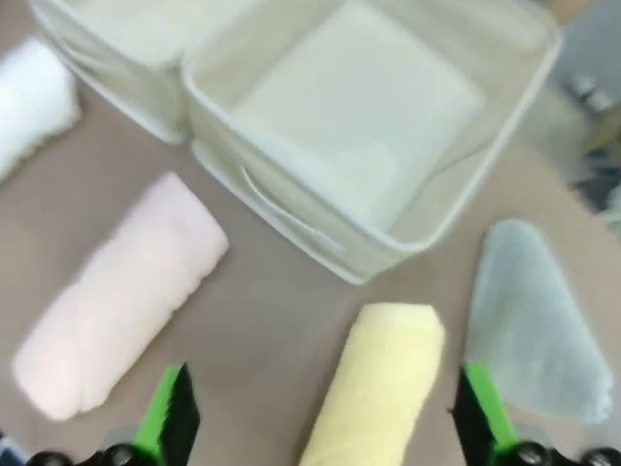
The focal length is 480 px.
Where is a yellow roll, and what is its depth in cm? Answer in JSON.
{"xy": [371, 419], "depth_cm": 36.6}
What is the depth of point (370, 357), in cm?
38.5
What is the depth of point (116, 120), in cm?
43.6
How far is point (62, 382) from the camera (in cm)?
32.4
